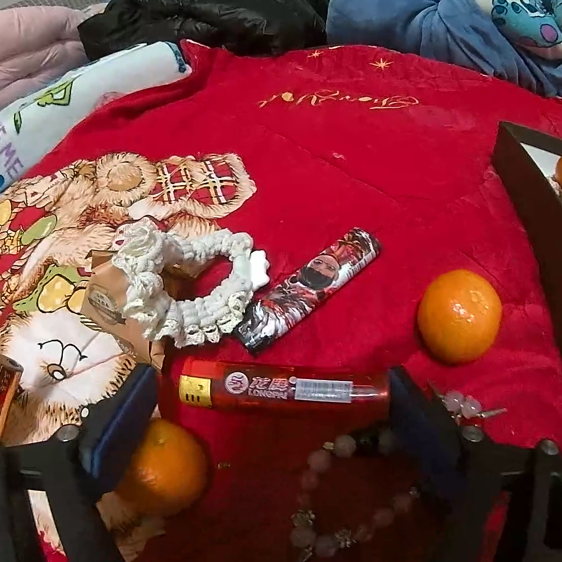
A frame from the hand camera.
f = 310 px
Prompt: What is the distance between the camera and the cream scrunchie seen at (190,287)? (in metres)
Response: Roughly 0.146 m.

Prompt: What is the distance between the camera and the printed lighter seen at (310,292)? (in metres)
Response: Roughly 0.127 m.

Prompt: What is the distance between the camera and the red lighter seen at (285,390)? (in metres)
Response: Roughly 0.100 m.

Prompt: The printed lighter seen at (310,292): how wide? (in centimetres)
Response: I'd say 1.8 cm.

